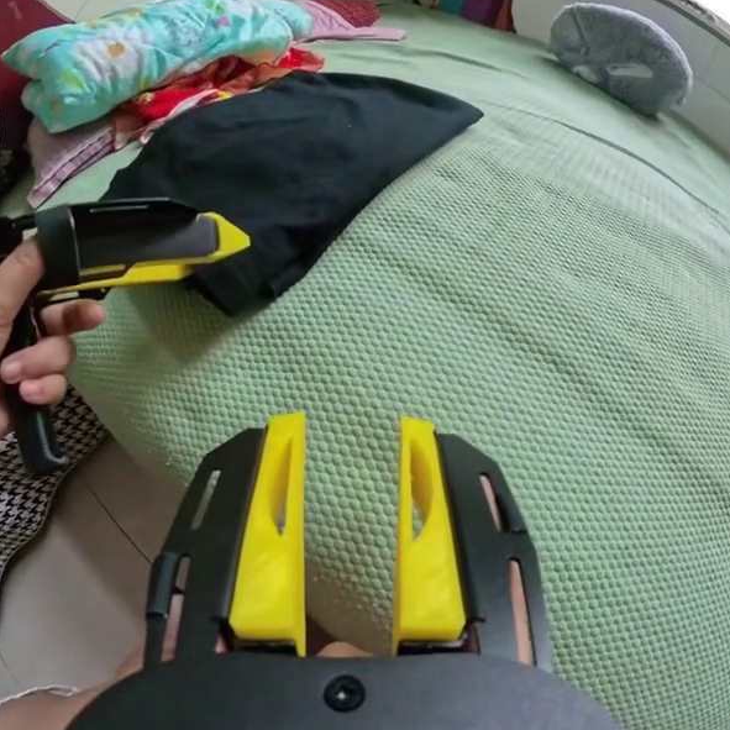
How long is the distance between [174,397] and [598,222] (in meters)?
0.431

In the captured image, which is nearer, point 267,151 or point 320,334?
point 320,334

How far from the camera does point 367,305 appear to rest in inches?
10.14

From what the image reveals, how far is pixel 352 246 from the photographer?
11.33 inches

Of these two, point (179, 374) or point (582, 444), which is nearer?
point (582, 444)

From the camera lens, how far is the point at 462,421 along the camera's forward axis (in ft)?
0.696

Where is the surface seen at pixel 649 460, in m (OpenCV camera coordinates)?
(0.208, 0.058, 0.194)

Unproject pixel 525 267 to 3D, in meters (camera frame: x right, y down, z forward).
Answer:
(0.134, -0.086, 0.272)

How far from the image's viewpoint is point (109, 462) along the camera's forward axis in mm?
636

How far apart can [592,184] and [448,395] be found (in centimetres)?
34.4

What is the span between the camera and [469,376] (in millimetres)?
229

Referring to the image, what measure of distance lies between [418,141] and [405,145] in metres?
0.016

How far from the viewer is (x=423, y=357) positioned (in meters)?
0.236

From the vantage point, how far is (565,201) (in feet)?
1.038

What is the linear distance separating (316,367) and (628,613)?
0.880 feet

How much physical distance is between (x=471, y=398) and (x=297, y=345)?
12.6 cm

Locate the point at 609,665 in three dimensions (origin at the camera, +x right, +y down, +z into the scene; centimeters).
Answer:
(15.9, 17.6, 12.7)

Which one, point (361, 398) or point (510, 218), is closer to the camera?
point (361, 398)

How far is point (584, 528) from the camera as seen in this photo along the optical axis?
174mm

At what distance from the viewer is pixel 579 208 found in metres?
0.314

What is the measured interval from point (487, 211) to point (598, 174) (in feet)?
0.708

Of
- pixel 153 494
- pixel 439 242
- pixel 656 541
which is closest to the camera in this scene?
pixel 656 541

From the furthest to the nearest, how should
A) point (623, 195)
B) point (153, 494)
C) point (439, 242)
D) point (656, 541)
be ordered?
point (153, 494), point (623, 195), point (439, 242), point (656, 541)
